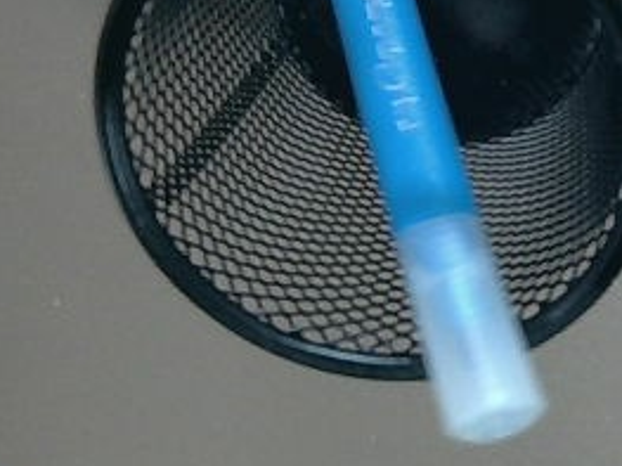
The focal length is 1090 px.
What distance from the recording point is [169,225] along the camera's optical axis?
0.623ft

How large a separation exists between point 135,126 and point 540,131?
0.324 feet

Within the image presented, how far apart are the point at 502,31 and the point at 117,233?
11.8 cm

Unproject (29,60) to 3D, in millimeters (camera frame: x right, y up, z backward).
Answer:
(-69, 43, -281)

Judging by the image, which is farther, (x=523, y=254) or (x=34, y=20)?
(x=34, y=20)

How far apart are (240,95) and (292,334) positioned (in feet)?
0.191

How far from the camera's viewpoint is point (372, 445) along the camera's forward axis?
0.313 m

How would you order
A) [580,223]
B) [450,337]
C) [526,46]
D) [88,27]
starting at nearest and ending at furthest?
[450,337] < [580,223] < [526,46] < [88,27]

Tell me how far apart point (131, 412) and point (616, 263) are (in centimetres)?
18.9

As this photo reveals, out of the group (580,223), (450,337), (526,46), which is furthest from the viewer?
(526,46)

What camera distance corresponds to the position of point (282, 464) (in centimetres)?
32.3

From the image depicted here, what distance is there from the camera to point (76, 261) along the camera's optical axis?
30.6cm

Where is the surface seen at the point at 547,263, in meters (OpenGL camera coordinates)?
(0.041, -0.005, -0.189)

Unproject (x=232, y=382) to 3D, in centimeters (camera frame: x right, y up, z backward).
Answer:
(-2.1, -4.2, -31.4)

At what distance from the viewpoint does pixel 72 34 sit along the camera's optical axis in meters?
0.276

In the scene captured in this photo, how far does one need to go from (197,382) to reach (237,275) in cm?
12.3

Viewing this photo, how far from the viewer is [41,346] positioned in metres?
0.322

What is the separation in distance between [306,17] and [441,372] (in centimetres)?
13.1

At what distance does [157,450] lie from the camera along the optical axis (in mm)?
331

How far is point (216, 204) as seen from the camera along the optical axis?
0.674 feet

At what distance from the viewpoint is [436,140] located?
0.161m

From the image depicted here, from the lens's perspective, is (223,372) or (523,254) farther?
(223,372)

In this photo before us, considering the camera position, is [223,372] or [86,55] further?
[223,372]
